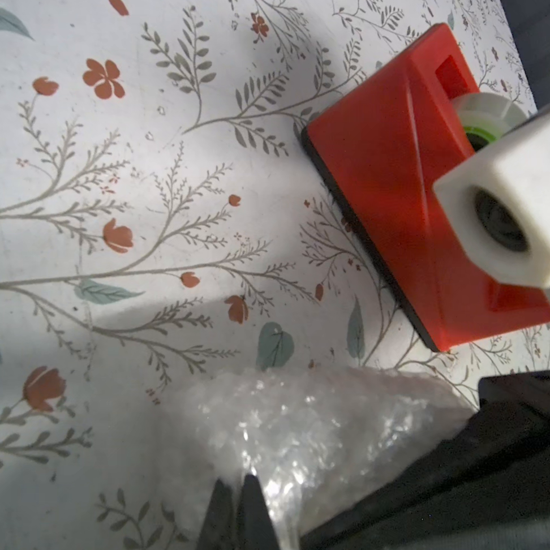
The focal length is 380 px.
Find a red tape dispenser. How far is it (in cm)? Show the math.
Position in the image: (387, 140)
Edge pixels: (371, 75), (495, 334)
Apparent size = sqrt((495 - 371)**2 + (334 - 75)**2) = 287 px
Real size ~ 14.5 cm
Depth = focal length * real size / apparent size = 380 * 14.5 / 287 = 19.2 cm
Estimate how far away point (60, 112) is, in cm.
13.6
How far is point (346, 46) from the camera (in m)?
0.262
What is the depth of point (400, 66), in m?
0.162
